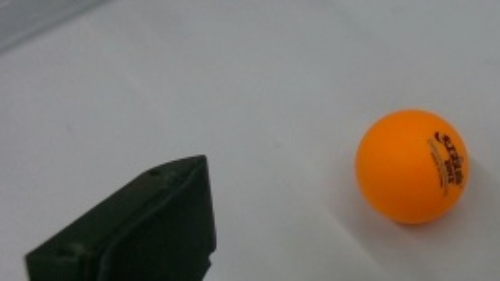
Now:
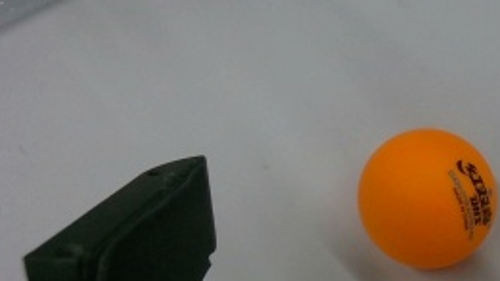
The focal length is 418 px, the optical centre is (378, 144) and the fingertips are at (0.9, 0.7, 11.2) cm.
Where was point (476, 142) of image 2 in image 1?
[452, 121]
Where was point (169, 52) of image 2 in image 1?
[192, 50]
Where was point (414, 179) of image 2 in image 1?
[400, 147]
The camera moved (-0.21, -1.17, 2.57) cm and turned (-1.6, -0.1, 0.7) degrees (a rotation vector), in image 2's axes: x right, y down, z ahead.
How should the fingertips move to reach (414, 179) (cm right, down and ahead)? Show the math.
In image 1: (400, 147)
Lens distortion: small
With the camera's turn undone = (400, 147) rotated by (1.6, 0.1, -0.7) degrees = (401, 135)
Shift in y = 135 - 179 = -44 px
Pixels from centre = 135 - 144 = -9 px
Depth = (focal length * move down - pixels from centre * move ahead) / shift = (418 * (-1.17) - (-9) * 2.57) / (-44) = (-489.06 - (-23.13)) / (-44) = -465.93 / (-44) = 10.6 cm
Right of the camera = (x - centre x) * depth / focal length = (414 - 378) * 10.6 / 418 = 0.9 cm
Down from the camera = (y - centre y) * depth / focal length = (179 - 144) * 10.6 / 418 = 0.9 cm
From the fingertips = (right, down, depth) - fingertips = (0.9, 0.9, 10.6) - (0.9, 0.7, 11.2) = (0.0, 0.2, -0.6) cm
Between the fingers? yes
